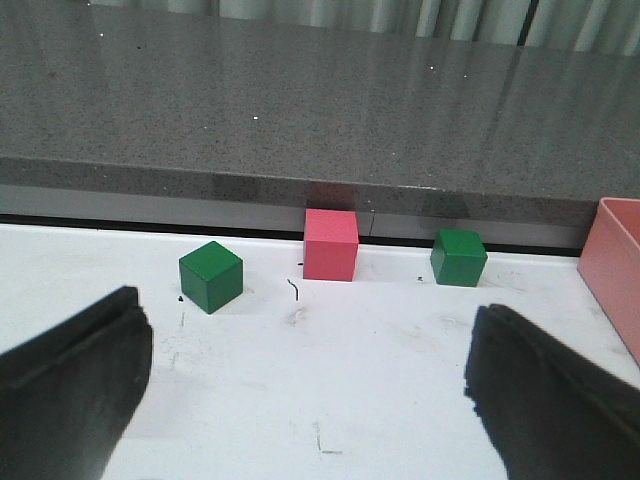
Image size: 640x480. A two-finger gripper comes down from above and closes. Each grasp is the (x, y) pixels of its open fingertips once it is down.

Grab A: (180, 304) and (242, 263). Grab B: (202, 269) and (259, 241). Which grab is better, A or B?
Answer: A

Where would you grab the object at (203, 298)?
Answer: [[175, 288], [246, 273]]

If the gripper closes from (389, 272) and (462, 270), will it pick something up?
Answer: No

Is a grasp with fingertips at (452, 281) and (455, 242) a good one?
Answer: No

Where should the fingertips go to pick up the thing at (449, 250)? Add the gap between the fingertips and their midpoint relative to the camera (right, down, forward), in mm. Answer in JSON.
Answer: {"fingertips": [[421, 255], [491, 270]], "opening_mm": 83, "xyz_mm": [163, 55, 592]}

